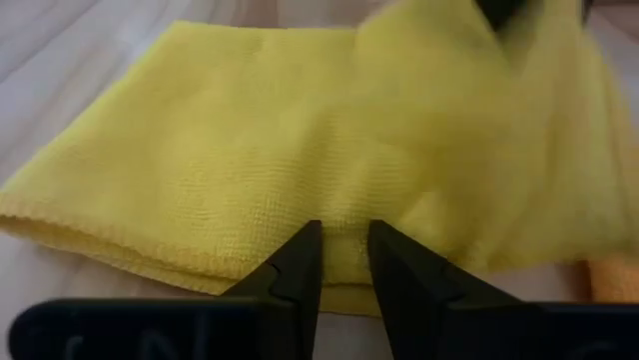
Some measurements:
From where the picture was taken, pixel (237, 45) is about 176 mm away.
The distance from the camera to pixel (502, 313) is 42 mm.
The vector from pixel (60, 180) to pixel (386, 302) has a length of 117 mm.
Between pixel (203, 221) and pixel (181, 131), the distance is 48 mm.
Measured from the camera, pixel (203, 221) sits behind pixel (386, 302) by 22 mm.
